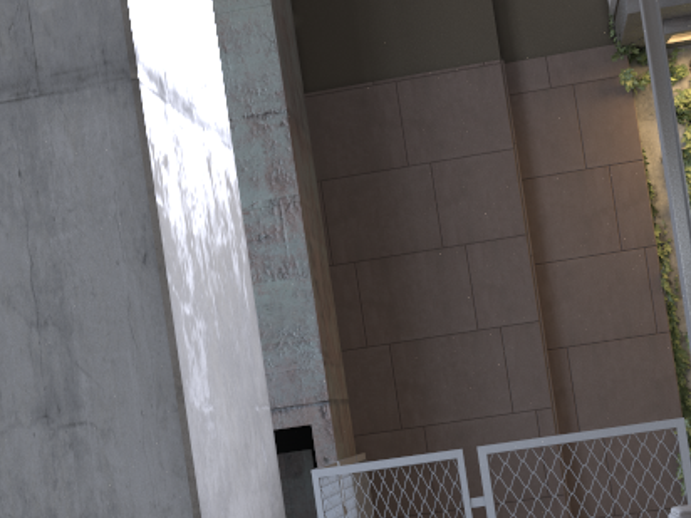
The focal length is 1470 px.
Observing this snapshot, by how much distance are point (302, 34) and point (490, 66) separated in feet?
3.68

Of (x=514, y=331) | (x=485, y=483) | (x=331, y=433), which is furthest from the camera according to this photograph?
(x=514, y=331)

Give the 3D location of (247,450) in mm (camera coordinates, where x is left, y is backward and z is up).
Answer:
(125, -1858, -244)

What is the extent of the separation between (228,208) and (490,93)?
6721 mm

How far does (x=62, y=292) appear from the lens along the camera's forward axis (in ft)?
5.25

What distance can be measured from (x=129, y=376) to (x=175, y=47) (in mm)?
457

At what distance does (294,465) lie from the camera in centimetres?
788

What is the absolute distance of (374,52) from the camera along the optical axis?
343 inches

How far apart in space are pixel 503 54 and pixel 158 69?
717 centimetres

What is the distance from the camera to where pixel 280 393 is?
778 centimetres

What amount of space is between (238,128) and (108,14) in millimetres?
6340

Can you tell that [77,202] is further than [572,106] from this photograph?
No

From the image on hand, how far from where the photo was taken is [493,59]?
8616mm

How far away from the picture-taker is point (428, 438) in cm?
845

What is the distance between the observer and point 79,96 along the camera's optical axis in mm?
1616

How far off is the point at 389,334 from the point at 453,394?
509 millimetres

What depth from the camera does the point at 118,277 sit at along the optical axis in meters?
1.59

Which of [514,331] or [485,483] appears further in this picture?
[514,331]

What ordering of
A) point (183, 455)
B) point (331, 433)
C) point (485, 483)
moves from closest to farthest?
point (183, 455)
point (485, 483)
point (331, 433)

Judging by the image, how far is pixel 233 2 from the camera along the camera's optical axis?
315 inches

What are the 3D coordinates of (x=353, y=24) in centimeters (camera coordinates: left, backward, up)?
(-4, -875, 136)

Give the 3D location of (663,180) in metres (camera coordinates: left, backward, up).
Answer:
(-1.86, -8.67, 0.45)

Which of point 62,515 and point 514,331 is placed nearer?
point 62,515
